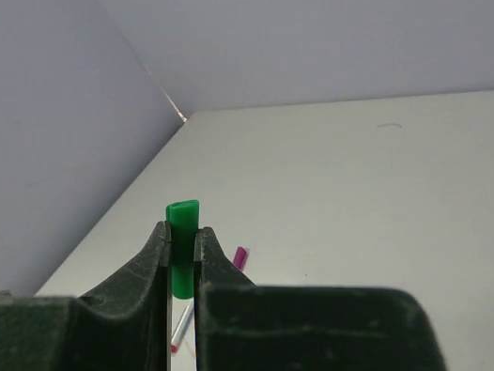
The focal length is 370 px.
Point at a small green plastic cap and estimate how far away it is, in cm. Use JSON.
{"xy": [182, 219], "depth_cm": 13.7}
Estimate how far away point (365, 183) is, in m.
0.488
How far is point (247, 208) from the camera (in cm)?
57.3
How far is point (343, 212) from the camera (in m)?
0.473
